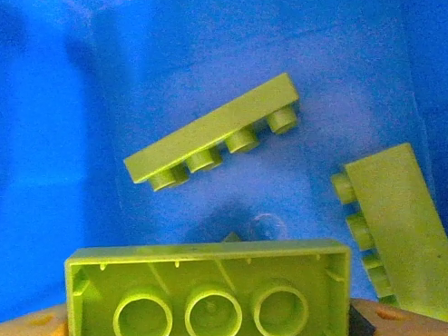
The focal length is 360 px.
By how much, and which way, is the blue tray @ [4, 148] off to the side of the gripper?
Probably 6.8 cm left.

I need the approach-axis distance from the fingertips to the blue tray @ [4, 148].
Something like 4.1 cm.

